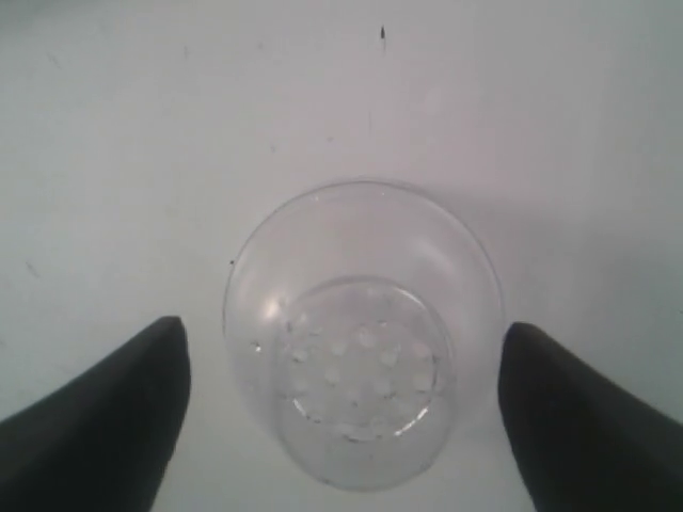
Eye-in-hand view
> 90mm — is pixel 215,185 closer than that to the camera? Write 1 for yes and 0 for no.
0
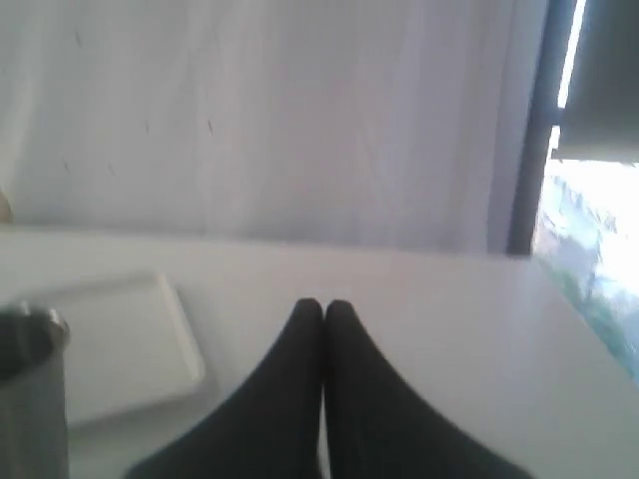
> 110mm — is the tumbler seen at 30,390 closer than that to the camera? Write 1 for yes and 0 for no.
0
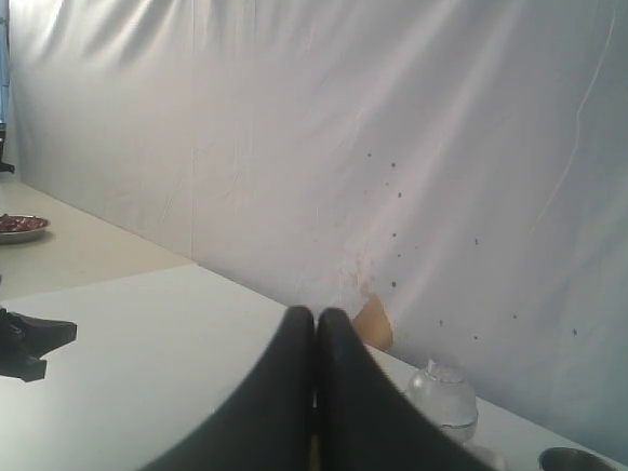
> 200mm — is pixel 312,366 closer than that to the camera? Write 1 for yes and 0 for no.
1
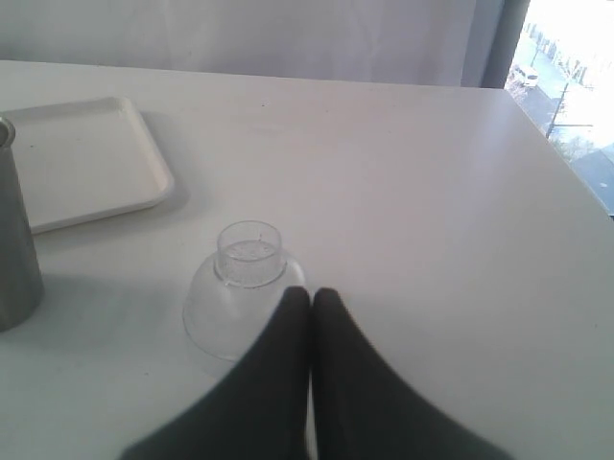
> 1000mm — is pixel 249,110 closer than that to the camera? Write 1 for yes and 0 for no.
1
